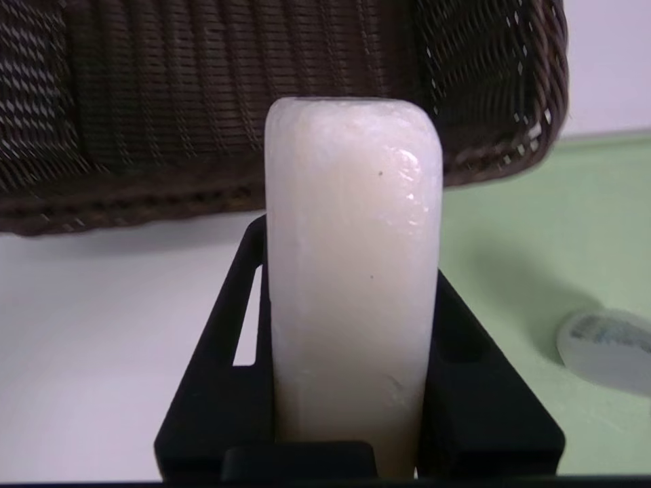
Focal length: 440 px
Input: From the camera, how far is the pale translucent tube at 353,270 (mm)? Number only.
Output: 69
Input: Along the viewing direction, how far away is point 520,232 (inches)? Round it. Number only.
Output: 12
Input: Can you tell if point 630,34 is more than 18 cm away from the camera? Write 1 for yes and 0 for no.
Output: 1
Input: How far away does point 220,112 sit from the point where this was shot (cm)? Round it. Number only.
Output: 29
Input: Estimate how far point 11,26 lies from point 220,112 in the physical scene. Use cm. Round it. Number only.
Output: 13
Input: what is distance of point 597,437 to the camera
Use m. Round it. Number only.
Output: 0.29
